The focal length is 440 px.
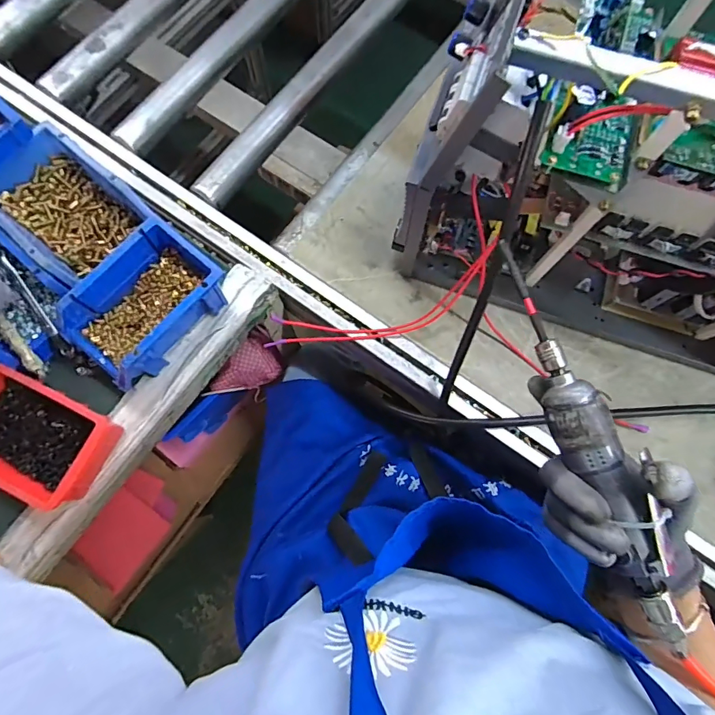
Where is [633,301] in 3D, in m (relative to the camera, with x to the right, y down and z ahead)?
(0.334, -0.067, 0.537)

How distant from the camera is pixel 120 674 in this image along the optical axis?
0.685ft

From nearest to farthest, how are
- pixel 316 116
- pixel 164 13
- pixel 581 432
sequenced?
pixel 581 432 < pixel 164 13 < pixel 316 116

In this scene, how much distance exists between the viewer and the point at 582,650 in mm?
251

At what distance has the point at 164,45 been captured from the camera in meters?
0.962

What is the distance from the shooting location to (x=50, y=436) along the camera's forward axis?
18.30 inches

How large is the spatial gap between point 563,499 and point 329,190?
0.486 meters

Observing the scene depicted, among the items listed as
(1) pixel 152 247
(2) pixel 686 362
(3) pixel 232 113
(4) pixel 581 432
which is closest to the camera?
(4) pixel 581 432

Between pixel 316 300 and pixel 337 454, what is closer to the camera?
pixel 316 300

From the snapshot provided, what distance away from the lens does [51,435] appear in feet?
1.526

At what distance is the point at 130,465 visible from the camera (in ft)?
1.616

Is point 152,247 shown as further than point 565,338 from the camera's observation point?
No

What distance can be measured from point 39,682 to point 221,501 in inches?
42.99

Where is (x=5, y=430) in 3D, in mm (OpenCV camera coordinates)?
(-371, 77, 468)

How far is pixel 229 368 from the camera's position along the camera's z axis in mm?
659

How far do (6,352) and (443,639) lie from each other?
19.77 inches

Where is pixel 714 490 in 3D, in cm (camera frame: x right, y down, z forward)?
(40.7, 15.2, 50.7)

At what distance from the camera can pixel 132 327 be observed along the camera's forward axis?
0.496 metres

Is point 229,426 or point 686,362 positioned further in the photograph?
point 229,426

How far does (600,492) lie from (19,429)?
55.5cm

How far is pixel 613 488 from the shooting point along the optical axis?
31.2cm

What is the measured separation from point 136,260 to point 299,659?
1.412 feet

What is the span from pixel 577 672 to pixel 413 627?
87 mm
